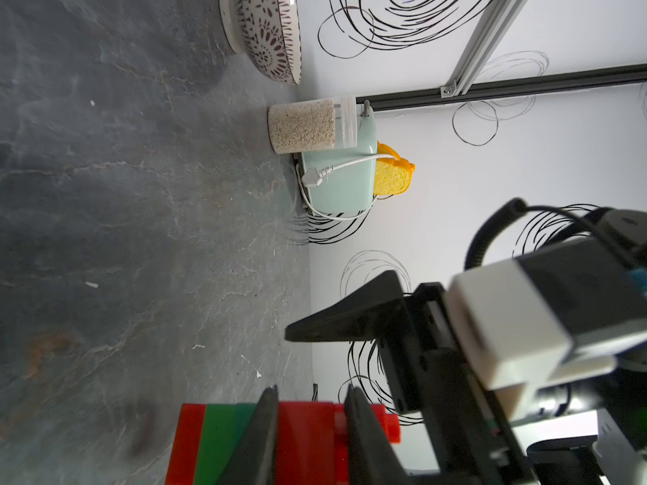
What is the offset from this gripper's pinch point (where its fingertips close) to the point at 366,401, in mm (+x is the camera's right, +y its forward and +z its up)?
(18, -11, 6)

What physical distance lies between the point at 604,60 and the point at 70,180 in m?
1.032

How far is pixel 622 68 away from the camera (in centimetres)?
70.7

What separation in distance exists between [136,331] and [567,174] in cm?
94.9

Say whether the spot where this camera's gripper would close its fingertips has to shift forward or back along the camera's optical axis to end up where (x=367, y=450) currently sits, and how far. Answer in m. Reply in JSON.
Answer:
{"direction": "back", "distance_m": 0.030}

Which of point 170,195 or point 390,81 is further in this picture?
point 390,81

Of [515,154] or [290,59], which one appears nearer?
[290,59]

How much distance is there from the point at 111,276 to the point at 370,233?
67.6 cm

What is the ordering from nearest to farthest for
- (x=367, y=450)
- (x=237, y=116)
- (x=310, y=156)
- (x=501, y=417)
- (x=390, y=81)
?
(x=367, y=450) → (x=501, y=417) → (x=237, y=116) → (x=310, y=156) → (x=390, y=81)

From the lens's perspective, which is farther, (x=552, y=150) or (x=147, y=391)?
(x=552, y=150)

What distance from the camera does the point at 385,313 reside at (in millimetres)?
183

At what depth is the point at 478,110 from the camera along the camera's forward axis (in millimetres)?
759

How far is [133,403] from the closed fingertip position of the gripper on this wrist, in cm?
9.4

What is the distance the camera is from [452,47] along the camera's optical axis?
0.618 m

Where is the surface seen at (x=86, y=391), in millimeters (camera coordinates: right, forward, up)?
(-94, 102, -55)

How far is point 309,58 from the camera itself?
24.21 inches

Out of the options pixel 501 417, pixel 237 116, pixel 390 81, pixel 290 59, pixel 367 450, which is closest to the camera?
pixel 367 450

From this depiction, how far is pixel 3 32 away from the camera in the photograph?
82 millimetres

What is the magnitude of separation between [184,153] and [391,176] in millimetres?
484

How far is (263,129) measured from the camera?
1.165 ft

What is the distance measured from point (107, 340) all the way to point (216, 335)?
9.9 centimetres

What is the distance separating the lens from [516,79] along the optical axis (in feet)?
2.383

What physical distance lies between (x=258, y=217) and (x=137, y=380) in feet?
0.701

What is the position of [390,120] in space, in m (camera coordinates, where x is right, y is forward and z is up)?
(0.186, 0.778, 0.321)

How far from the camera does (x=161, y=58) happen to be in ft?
0.518

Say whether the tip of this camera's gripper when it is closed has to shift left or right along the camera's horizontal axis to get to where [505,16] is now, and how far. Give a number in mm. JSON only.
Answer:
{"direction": "right", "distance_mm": 333}

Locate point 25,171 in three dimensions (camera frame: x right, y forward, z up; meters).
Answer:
(-0.099, 0.085, 0.022)
